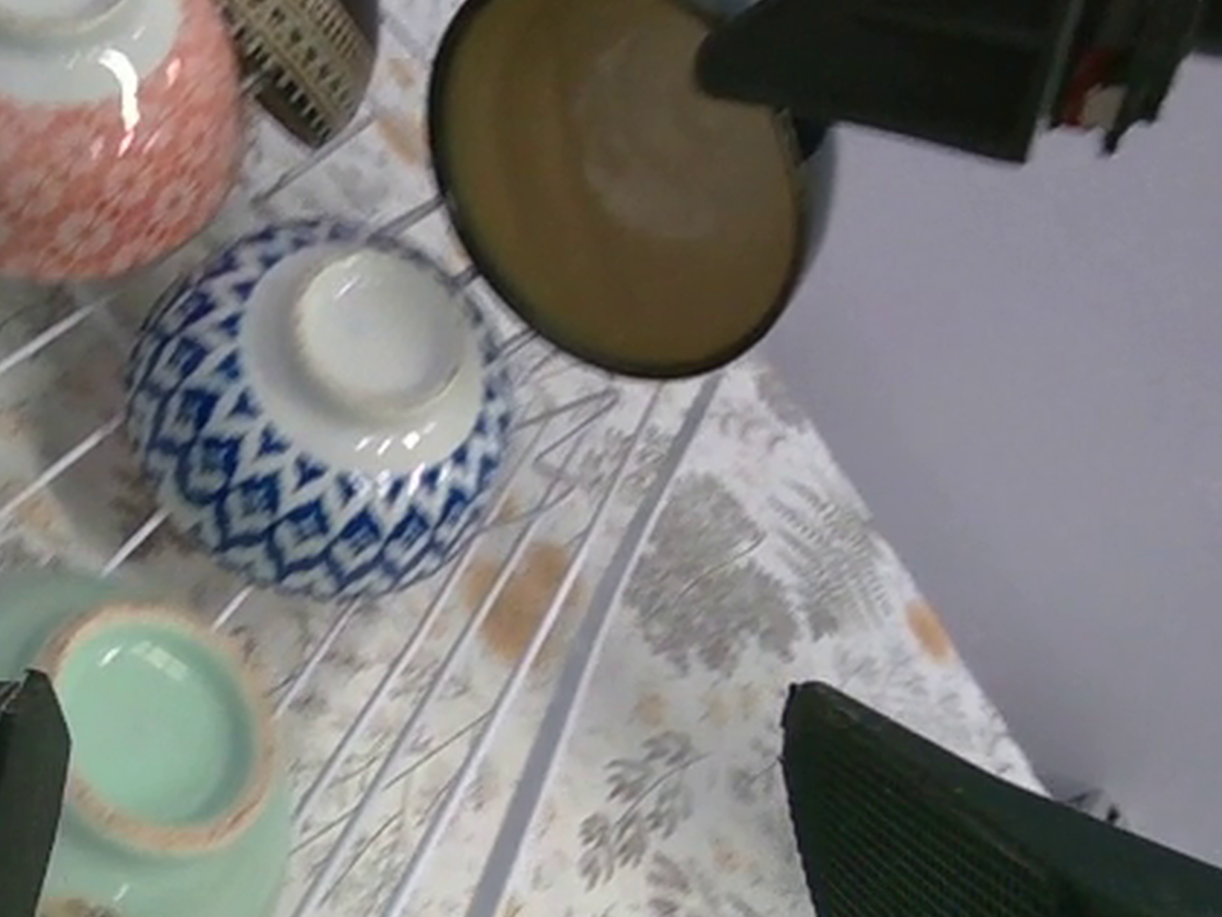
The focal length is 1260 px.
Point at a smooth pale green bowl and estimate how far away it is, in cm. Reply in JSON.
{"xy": [173, 836], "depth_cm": 23.1}
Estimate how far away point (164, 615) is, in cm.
25.2
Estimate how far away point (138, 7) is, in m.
0.32
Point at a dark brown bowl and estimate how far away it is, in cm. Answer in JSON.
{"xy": [635, 190], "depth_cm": 35.8}
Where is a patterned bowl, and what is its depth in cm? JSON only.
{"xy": [318, 379], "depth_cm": 32.1}
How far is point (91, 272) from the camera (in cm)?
34.1
